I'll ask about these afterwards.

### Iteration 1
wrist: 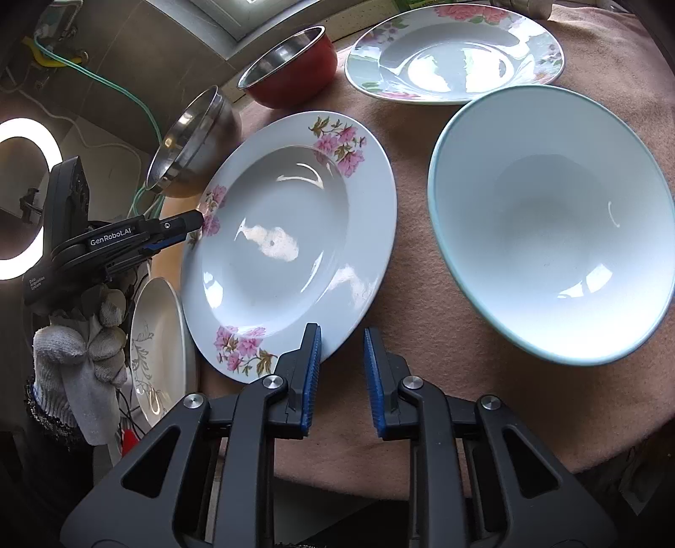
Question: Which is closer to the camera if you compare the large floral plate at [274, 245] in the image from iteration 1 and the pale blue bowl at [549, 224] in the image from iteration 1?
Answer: the pale blue bowl


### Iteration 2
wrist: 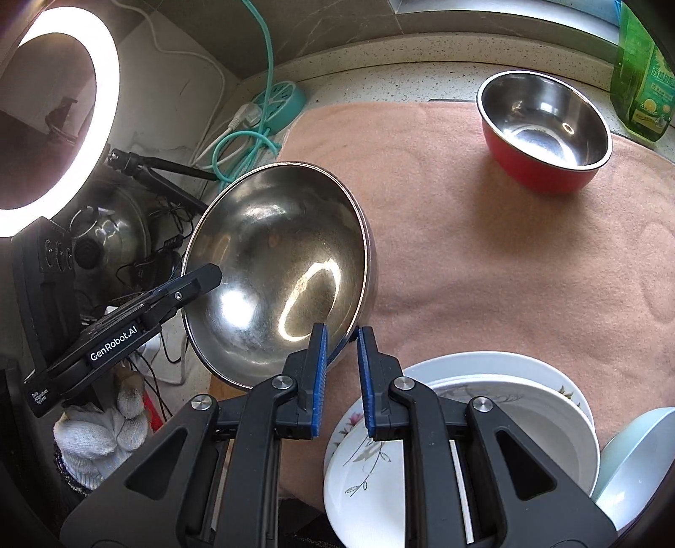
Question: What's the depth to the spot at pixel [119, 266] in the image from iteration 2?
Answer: 39.4 centimeters


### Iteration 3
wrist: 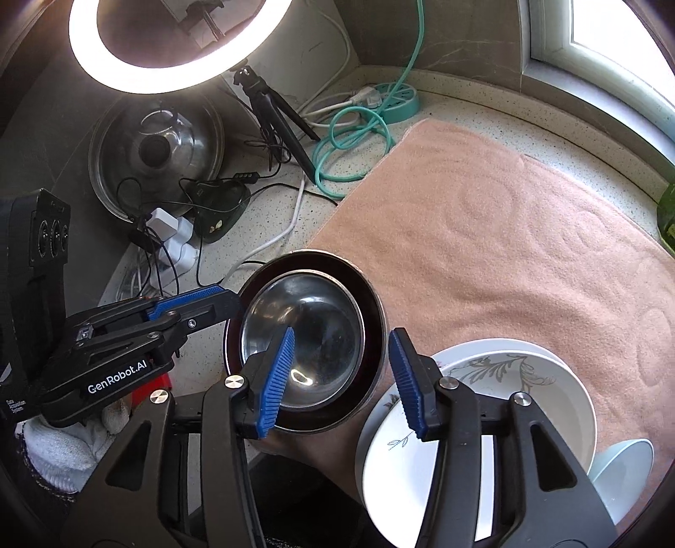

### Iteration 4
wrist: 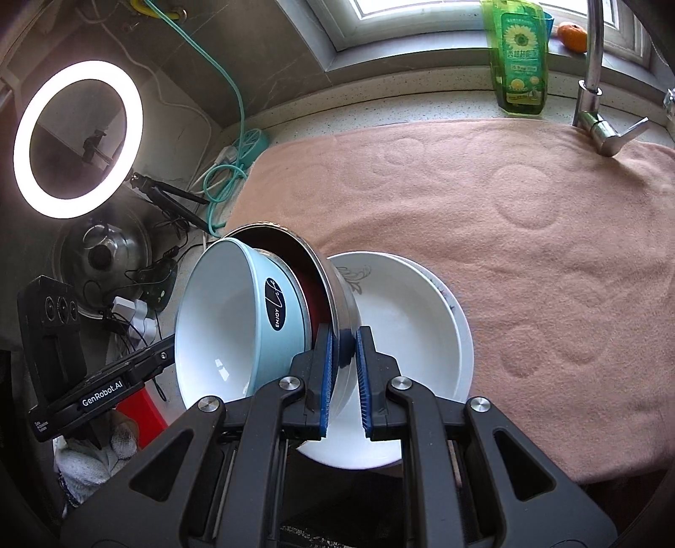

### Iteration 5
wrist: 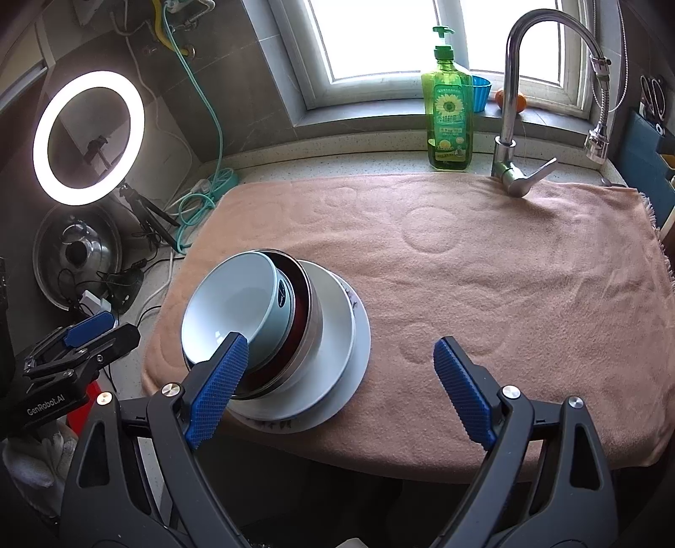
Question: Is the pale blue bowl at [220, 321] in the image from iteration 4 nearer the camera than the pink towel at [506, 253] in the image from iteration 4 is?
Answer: yep

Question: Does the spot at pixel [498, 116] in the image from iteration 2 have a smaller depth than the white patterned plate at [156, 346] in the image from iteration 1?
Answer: yep

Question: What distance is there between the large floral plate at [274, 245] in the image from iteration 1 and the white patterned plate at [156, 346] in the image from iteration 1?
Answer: 23.7 centimeters

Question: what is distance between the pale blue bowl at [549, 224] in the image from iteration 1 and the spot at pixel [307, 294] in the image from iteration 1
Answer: 14.0 centimeters

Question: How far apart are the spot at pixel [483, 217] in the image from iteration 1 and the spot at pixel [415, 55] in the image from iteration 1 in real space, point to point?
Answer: 19.4 centimeters

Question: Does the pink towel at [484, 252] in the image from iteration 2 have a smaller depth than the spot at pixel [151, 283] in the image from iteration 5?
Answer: yep

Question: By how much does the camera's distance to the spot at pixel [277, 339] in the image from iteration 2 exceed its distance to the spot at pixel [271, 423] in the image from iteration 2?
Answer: 11.9 centimeters

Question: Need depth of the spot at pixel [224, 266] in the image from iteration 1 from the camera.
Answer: 20.0 centimeters

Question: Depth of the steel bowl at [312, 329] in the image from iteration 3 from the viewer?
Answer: 21.6 centimeters

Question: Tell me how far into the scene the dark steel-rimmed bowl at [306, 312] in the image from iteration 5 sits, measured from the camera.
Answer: 19.6 centimeters

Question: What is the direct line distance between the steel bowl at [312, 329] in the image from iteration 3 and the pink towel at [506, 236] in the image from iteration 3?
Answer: 21.0 centimeters

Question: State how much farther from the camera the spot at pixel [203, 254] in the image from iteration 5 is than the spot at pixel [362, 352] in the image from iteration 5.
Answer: 19.5 centimeters

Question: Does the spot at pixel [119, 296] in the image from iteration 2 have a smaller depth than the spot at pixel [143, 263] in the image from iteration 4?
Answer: yep

